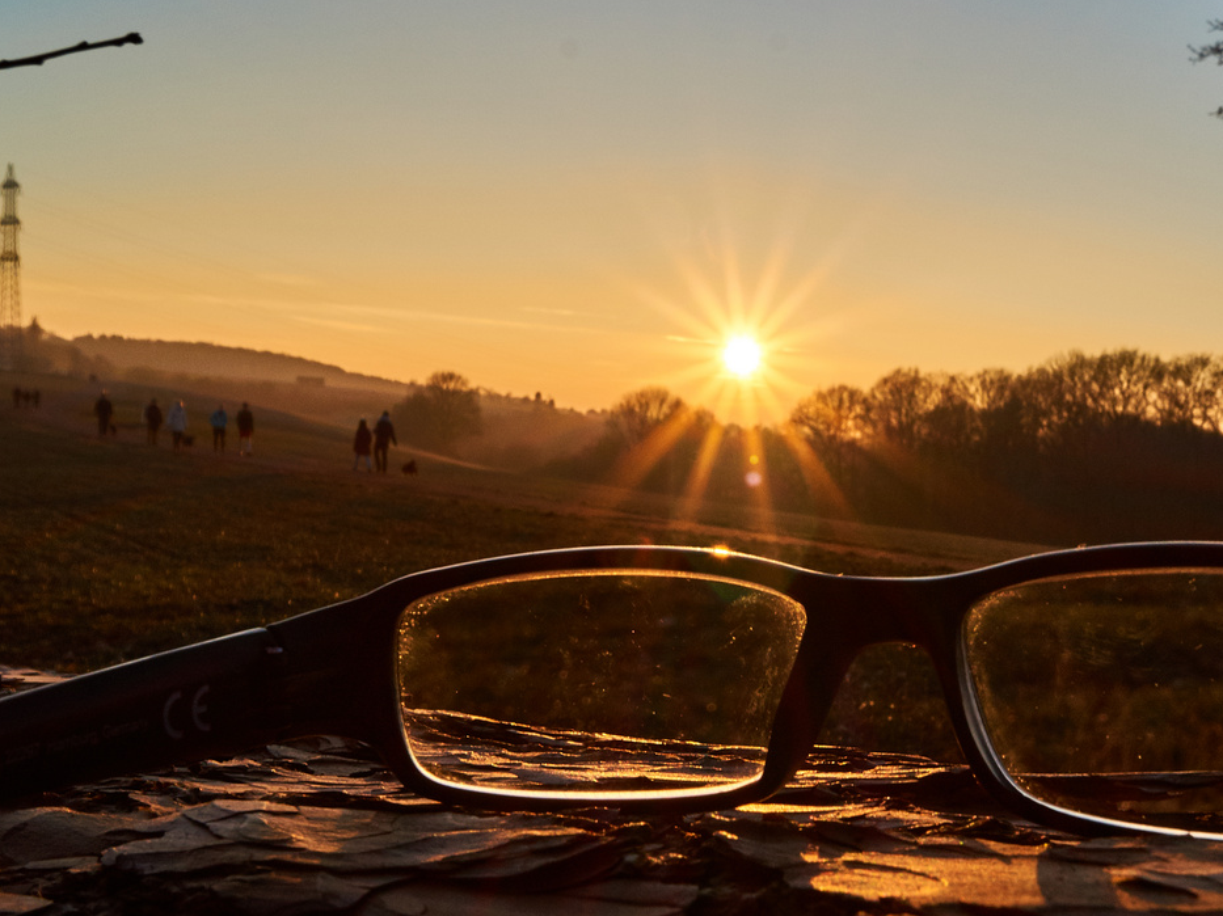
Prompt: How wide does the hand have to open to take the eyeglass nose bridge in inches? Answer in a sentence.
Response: To grasp the eyeglass nose bridge, the gripper must open about 0.8 inches.

